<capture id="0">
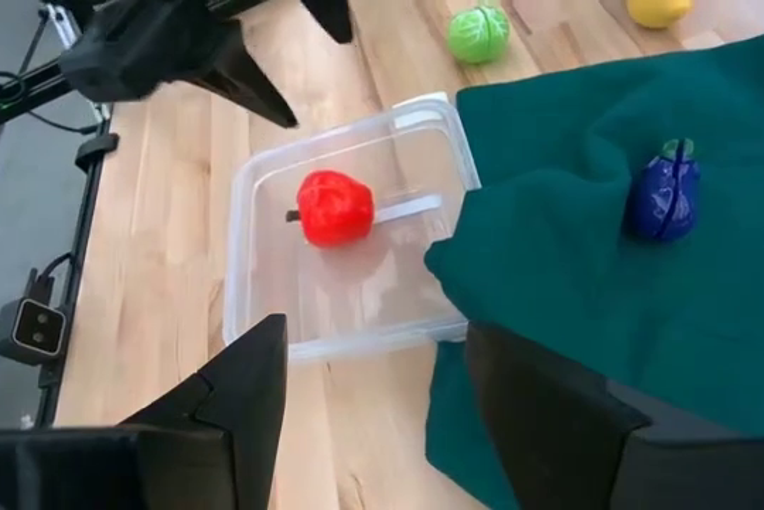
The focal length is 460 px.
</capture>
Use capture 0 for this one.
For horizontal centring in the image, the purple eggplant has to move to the left.
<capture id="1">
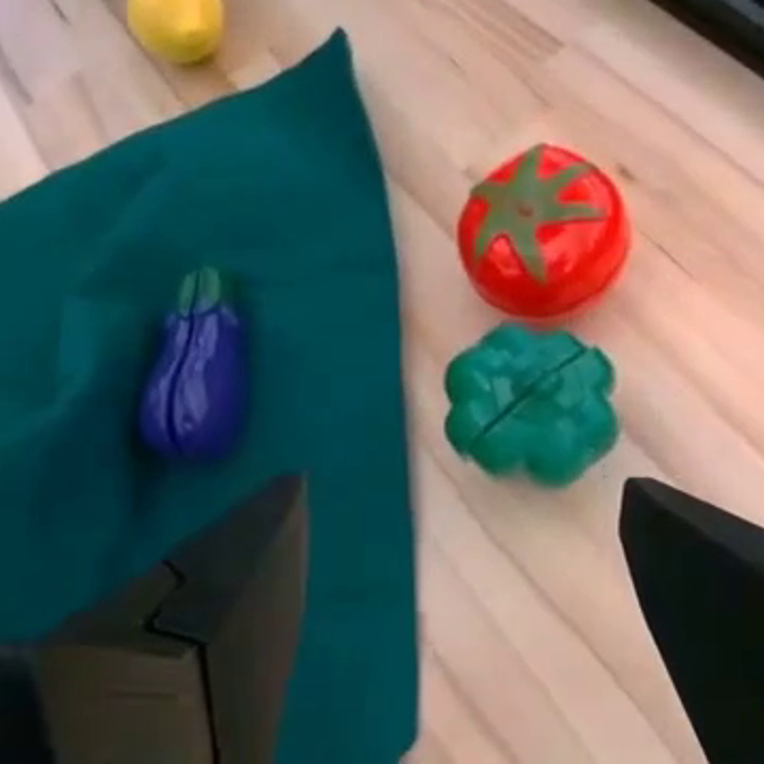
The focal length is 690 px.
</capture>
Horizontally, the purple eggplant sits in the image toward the left.
